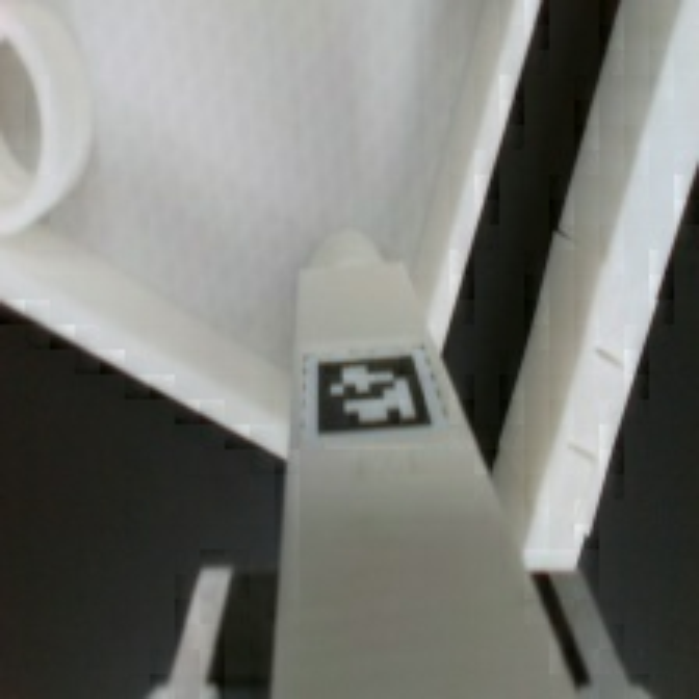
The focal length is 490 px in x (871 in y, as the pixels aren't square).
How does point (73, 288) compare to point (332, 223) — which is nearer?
point (73, 288)

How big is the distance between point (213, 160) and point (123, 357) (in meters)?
0.046

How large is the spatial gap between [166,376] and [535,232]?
0.419ft

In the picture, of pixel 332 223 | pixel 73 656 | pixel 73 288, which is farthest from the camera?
pixel 73 656

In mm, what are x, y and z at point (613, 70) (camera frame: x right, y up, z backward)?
(86, 51, -164)

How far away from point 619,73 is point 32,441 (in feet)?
0.685

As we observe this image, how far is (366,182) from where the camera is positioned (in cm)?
16.6

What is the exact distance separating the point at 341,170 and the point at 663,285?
0.126m

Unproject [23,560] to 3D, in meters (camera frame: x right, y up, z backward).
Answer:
(-0.119, -0.044, -0.178)

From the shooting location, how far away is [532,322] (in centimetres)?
18.5

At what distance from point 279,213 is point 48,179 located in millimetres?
66

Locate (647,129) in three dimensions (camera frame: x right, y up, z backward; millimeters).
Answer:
(87, 36, -147)

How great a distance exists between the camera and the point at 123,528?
0.591 ft

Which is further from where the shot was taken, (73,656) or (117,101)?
(73,656)

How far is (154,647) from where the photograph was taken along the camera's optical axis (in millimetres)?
190

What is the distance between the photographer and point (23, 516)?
0.574ft

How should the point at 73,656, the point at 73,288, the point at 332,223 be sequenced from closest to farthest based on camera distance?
the point at 73,288 < the point at 332,223 < the point at 73,656

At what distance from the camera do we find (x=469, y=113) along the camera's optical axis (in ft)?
0.505

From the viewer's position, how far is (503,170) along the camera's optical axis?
0.567 feet

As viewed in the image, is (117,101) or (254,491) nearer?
(117,101)

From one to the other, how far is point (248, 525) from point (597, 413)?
4.90 inches

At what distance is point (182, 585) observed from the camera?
0.613 feet

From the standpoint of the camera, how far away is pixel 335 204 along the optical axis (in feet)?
0.545
